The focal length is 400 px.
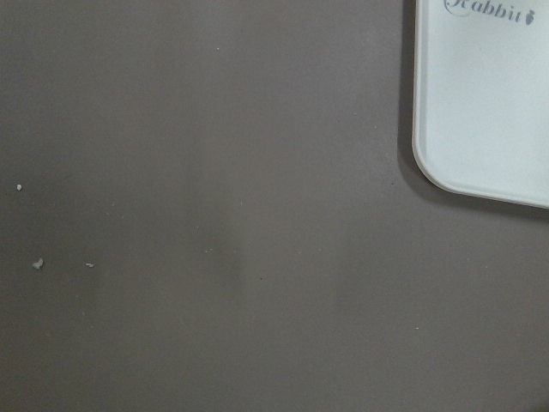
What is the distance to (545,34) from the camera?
0.345m

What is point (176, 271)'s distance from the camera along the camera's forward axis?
0.245 meters

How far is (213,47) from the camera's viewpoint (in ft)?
0.934

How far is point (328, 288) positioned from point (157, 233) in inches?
4.51

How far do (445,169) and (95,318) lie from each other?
255 mm

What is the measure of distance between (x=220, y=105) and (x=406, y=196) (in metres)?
0.147

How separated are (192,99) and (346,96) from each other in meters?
0.112

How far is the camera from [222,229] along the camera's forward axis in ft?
0.840

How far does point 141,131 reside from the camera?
0.261m

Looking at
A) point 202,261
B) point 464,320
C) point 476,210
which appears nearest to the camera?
point 202,261

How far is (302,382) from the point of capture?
0.244m

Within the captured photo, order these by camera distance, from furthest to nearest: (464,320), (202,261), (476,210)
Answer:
(476,210), (464,320), (202,261)

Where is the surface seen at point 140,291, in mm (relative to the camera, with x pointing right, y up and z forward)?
(-81, -50, 239)

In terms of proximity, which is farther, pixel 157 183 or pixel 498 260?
pixel 498 260

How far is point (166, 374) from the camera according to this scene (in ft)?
0.758

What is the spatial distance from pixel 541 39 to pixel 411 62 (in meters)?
0.131

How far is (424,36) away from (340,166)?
13.4 centimetres

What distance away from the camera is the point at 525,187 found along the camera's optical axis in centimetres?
30.4

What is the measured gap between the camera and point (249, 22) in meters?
0.295

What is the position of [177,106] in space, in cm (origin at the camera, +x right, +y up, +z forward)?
(-6.5, 6.9, 26.9)

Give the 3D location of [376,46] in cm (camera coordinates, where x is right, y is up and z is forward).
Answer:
(7.9, 12.6, 31.1)

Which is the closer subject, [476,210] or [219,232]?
[219,232]
